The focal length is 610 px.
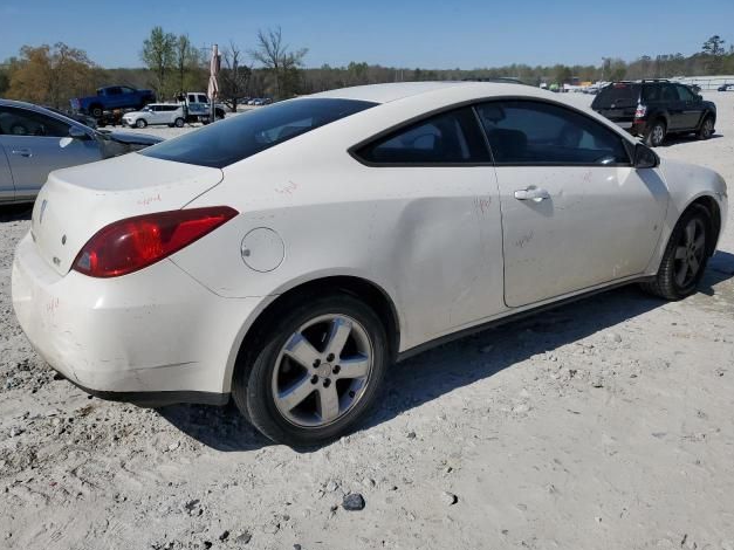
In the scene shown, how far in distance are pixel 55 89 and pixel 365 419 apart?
79.0 meters

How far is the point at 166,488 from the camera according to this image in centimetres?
244

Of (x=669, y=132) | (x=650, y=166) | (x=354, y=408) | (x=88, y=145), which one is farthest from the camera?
(x=669, y=132)

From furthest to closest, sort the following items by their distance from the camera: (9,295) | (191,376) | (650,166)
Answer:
(9,295), (650,166), (191,376)

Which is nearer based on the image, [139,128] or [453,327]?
[453,327]

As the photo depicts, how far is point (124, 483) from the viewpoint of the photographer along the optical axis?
97.2 inches

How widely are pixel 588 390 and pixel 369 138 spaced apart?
1.76 m

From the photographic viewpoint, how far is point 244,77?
66493 millimetres

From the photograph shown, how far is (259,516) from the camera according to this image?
2290mm

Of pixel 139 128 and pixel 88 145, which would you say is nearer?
pixel 88 145

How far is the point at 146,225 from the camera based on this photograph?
2.21 metres

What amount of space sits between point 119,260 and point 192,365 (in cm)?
48

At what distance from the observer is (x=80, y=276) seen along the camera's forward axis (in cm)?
224

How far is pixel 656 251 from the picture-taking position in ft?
13.5

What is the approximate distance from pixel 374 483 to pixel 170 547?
2.64ft

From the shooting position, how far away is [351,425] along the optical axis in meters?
2.81

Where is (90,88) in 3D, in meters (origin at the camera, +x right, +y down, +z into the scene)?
(-32.51, -21.97, 71.57)

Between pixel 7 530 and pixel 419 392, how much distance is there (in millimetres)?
1898

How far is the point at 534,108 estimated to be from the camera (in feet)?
11.3

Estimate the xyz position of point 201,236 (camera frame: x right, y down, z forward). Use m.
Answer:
(-0.61, -0.14, 2.25)

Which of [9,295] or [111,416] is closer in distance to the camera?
[111,416]

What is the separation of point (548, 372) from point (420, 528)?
1490 mm

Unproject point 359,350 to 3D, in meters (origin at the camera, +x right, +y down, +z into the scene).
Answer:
(-0.03, 0.34, 2.76)
